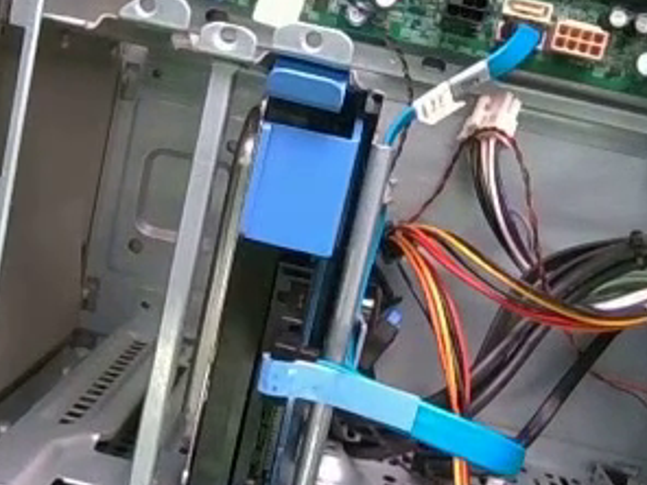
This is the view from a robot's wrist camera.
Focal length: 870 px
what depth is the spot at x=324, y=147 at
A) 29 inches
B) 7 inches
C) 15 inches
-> B) 7 inches
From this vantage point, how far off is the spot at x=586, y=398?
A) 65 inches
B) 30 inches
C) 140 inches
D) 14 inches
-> D) 14 inches
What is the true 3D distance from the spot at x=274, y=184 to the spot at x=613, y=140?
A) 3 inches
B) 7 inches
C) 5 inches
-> B) 7 inches
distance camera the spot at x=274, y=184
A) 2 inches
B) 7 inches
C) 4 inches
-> B) 7 inches
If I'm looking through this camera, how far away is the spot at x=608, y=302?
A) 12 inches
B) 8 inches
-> A) 12 inches
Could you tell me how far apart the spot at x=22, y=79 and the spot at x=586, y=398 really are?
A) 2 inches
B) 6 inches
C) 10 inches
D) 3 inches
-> C) 10 inches
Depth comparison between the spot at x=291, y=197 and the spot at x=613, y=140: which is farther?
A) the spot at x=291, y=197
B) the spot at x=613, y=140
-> B) the spot at x=613, y=140
